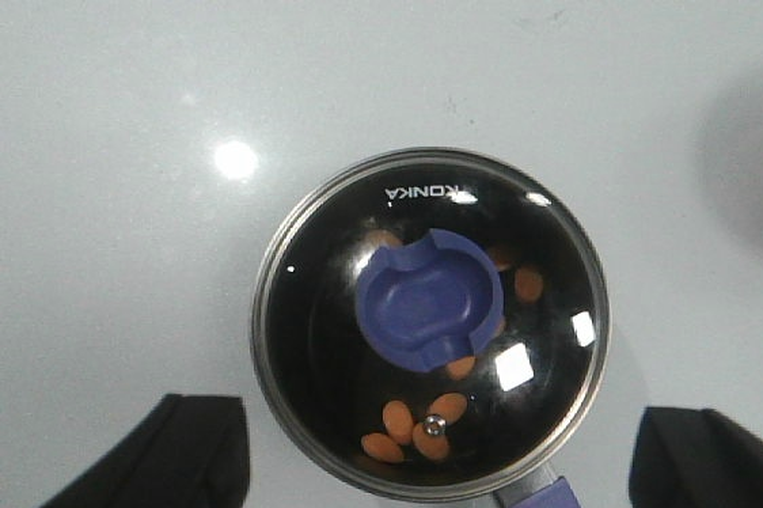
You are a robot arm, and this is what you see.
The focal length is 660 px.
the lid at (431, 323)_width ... 6.7 inches.
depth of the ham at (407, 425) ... 12.1 inches.
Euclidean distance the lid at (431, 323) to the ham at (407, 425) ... 2.3 inches.
